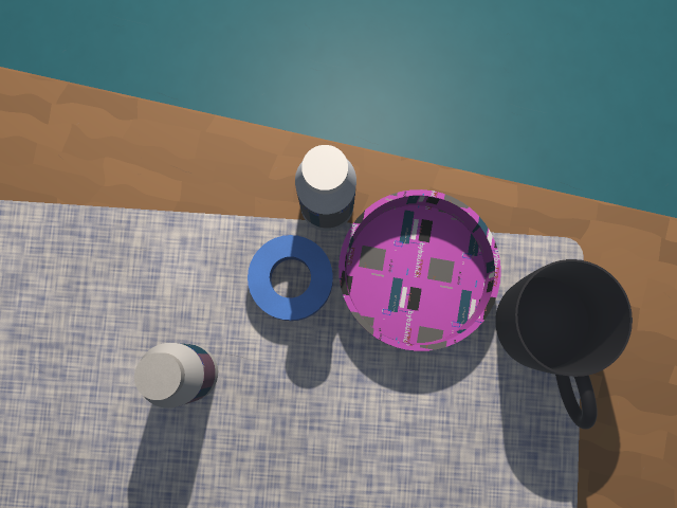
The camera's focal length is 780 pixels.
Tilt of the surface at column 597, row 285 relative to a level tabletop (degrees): 88
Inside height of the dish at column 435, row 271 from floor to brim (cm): 2.9
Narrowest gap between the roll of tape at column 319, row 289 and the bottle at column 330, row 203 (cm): 1.2
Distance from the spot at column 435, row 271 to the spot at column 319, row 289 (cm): 9.4
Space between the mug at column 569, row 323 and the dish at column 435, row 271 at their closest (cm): 0.7
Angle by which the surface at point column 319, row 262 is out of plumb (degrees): 90
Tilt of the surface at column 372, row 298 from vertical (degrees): 90
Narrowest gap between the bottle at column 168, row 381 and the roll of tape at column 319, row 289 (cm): 5.2
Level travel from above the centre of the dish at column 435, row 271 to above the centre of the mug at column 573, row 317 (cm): 10.7
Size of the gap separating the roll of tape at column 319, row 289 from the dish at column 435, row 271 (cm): 0.5
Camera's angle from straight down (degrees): 8
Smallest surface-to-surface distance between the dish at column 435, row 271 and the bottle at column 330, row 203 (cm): 0.7
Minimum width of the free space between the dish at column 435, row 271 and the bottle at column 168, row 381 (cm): 11.0
